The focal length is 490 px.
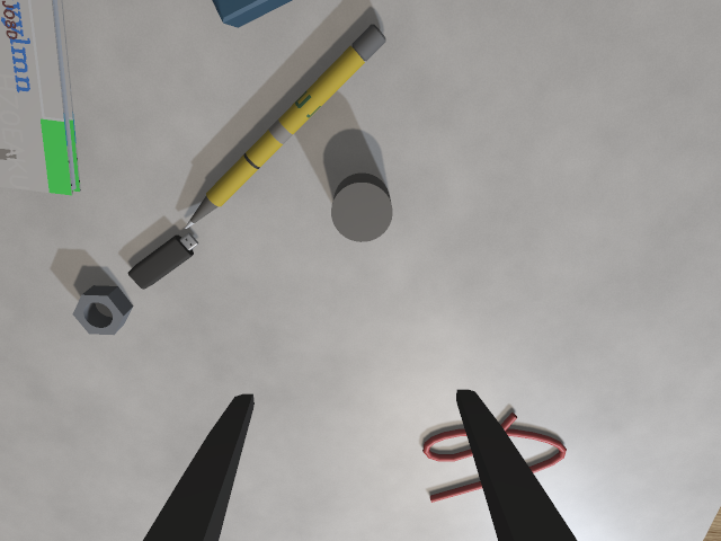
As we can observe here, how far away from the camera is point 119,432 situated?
1.102 ft

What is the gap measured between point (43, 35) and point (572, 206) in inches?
11.13

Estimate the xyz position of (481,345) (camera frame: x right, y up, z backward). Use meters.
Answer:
(0.076, -0.047, -0.308)

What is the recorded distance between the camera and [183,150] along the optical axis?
10.37 inches

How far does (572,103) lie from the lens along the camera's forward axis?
25.3 cm

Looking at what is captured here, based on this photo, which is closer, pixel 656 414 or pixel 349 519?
pixel 656 414

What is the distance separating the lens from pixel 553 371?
0.315 metres

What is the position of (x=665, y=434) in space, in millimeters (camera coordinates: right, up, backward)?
(207, -112, -334)

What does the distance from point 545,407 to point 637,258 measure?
11.2 centimetres

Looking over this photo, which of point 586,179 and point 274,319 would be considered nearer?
point 586,179

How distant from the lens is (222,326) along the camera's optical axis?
0.998ft

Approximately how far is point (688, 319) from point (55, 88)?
0.376 metres

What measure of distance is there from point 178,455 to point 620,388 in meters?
0.302

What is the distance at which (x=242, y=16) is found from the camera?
21.8 cm

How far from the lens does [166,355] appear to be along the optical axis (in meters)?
0.312

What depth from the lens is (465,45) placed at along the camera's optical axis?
24.3 centimetres

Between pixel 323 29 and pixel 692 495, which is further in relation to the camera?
pixel 692 495
